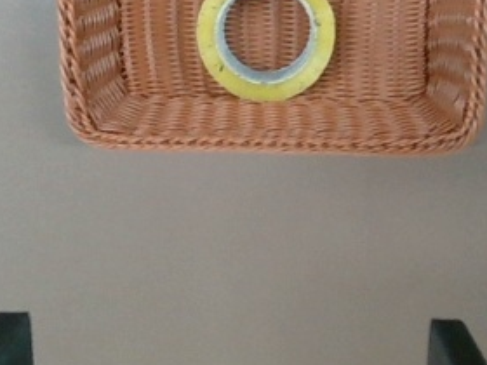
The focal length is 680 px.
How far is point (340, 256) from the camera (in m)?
0.64
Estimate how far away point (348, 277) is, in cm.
64.1
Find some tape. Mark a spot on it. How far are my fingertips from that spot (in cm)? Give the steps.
Where the fingertips would meet: pixel (231, 356), depth: about 16.4 cm
Tape: pixel (265, 86), depth: about 55.6 cm
Ahead = object depth - fingertip depth = 55.6 - 16.4 = 39.2 cm
Right of the fingertips: about 0.4 cm
Down from the fingertips: about -7.5 cm
Straight-line distance = sqrt(ahead^2 + right^2 + down^2) = sqrt(39.2^2 + 0.4^2 + (-7.5)^2) = 39.9 cm
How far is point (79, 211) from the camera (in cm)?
63.5
